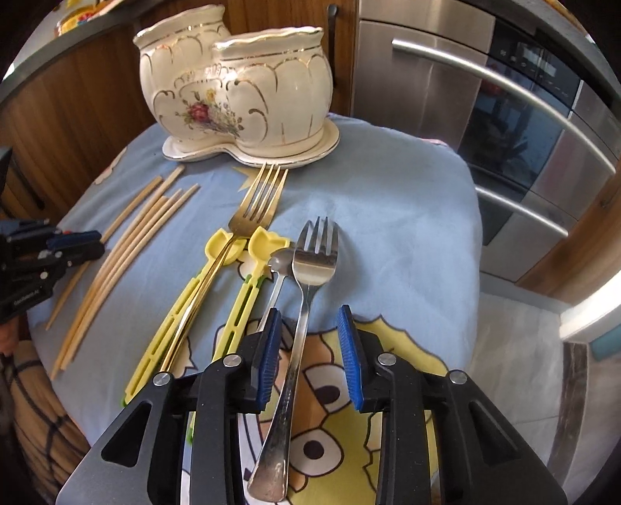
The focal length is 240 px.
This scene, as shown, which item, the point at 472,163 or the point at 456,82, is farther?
the point at 472,163

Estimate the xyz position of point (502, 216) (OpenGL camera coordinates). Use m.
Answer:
(0.427, 0.090, -0.403)

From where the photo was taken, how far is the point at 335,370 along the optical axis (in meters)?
0.112

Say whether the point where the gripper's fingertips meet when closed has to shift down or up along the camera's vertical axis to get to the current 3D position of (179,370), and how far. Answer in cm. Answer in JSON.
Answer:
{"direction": "down", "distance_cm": 2.8}

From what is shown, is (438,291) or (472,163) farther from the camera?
(472,163)

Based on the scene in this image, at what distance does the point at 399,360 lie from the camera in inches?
2.86

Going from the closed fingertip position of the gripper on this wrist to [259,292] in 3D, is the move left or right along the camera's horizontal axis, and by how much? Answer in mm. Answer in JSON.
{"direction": "left", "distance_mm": 32}

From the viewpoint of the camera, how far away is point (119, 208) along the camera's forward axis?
0.181 meters

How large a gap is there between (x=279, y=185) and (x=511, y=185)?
478 mm

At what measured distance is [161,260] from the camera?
15.0 cm

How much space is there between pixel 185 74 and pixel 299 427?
0.786 feet

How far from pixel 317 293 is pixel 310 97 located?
12.9cm

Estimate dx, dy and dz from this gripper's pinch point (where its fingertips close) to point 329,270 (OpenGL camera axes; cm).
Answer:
(0.9, 2.9, 0.0)

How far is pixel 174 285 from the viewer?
14.0 cm

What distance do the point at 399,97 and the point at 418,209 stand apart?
0.272m

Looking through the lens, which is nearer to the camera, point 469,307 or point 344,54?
point 469,307

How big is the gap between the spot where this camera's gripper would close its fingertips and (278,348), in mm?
36

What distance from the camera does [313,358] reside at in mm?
116

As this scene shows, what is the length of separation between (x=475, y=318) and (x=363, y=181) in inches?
5.28

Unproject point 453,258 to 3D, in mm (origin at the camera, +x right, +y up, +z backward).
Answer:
(99, -1, -146)

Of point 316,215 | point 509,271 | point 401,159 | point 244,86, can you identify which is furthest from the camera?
point 509,271

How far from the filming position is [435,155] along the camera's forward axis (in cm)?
20.9

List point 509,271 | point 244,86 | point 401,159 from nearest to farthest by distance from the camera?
point 244,86 < point 401,159 < point 509,271

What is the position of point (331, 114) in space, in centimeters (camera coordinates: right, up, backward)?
(2.3, 16.5, -24.1)

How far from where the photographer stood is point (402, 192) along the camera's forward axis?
7.06 inches

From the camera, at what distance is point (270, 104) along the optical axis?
0.130 meters

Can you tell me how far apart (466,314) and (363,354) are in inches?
3.52
